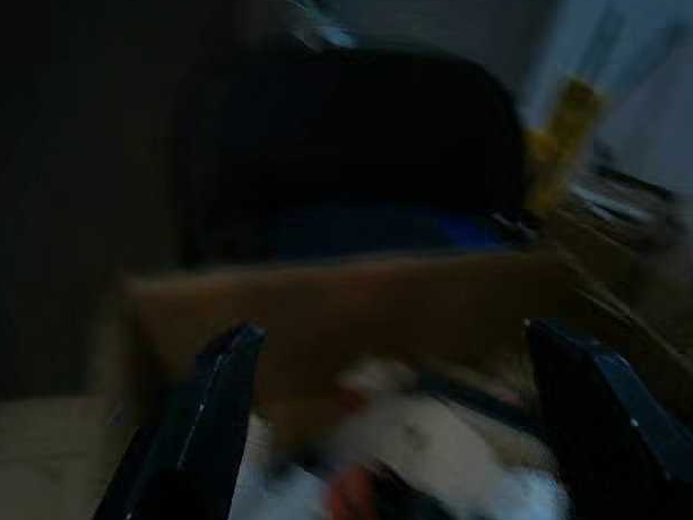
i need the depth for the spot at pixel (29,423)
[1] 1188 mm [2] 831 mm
[2] 831 mm
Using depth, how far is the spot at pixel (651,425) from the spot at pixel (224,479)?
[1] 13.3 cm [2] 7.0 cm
[2] 7.0 cm
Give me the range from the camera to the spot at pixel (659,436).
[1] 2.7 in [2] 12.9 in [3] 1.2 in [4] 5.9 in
[1] 2.7 in
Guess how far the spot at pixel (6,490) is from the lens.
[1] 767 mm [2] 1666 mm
[1] 767 mm
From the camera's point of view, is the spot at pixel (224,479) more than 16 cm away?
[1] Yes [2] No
[2] No
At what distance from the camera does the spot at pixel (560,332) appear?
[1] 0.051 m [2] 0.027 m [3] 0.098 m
[3] 0.098 m
